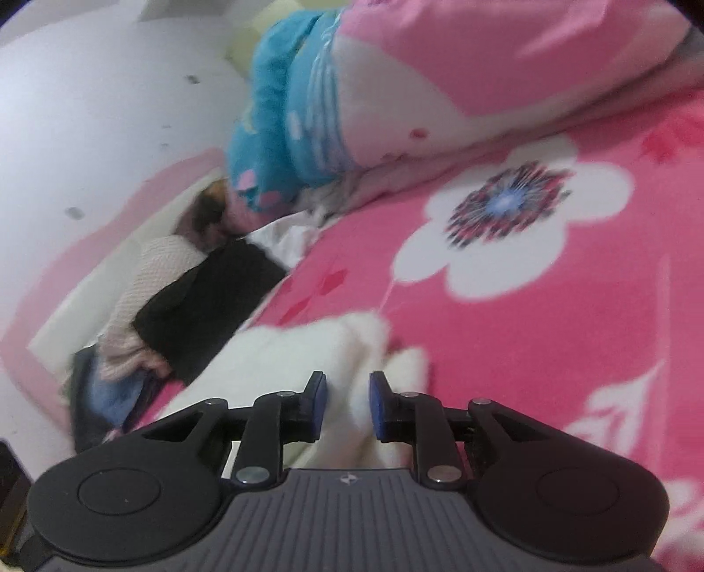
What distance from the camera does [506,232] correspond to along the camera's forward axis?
0.240 m

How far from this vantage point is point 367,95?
328mm

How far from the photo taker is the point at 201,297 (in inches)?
21.40

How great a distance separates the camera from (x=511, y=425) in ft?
0.257

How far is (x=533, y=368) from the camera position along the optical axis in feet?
0.457

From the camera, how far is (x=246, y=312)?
0.542 metres

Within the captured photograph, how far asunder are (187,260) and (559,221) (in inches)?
27.34

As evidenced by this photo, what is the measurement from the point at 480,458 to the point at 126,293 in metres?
0.728

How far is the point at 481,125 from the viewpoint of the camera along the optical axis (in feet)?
0.977

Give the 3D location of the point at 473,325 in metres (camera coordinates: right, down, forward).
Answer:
(0.075, 0.014, 0.193)

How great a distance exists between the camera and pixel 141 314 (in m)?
0.537

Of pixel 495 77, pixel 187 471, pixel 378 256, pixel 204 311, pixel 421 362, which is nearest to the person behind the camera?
pixel 187 471

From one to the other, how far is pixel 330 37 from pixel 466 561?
451 millimetres

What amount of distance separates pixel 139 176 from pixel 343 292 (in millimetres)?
1473

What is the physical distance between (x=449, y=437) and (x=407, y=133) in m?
0.370

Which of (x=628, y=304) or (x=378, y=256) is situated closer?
(x=628, y=304)

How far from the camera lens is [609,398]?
0.098 meters

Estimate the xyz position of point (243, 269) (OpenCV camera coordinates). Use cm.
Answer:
(-19.1, -5.9, 56.5)

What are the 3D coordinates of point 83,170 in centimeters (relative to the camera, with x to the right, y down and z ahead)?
(-123.7, -61.1, 104.9)

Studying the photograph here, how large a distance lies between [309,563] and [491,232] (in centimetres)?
27.1

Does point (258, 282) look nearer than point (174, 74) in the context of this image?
Yes

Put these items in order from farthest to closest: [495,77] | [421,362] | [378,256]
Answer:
[378,256]
[495,77]
[421,362]

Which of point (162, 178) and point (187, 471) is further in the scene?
point (162, 178)
